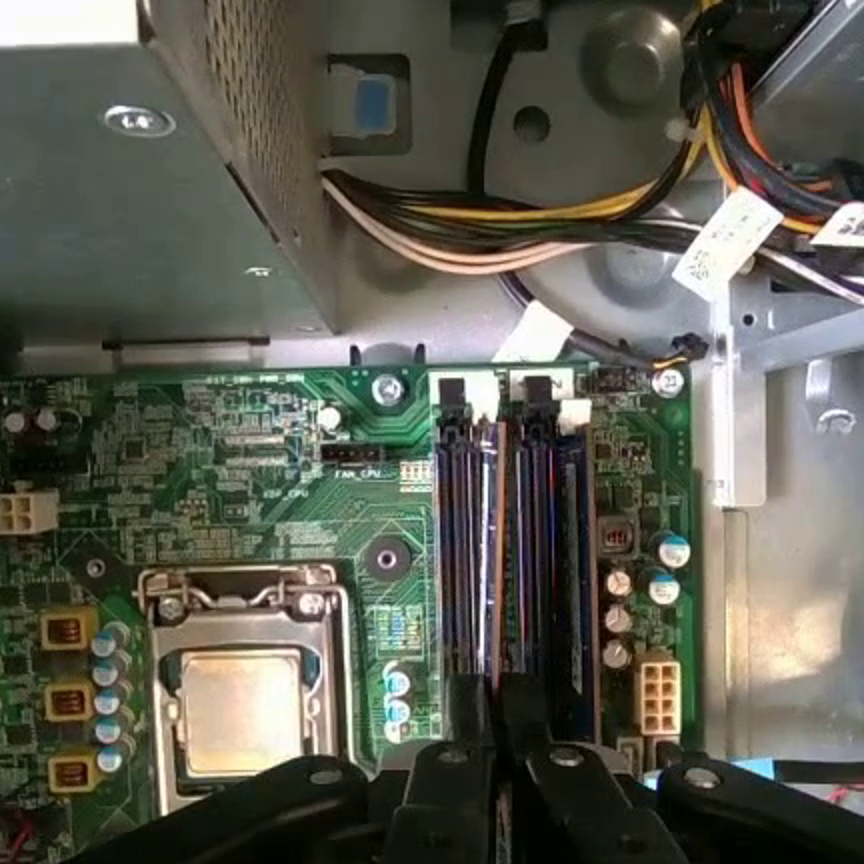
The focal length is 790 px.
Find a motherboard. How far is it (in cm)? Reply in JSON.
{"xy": [93, 599], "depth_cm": 20.3}
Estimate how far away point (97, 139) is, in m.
0.077
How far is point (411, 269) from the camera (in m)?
0.211
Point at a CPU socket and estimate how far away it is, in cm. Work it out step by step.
Position in the image: (253, 641)
Endpoints: (155, 691), (348, 673)
Apparent size = √((348 − 155)² + (691 − 673)²) = 194 px
Actual size ≈ 5.0 cm
Distance = focal length × actual size / apparent size = 790 × 5.0 / 194 = 20.4 cm
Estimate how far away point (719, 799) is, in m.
0.104
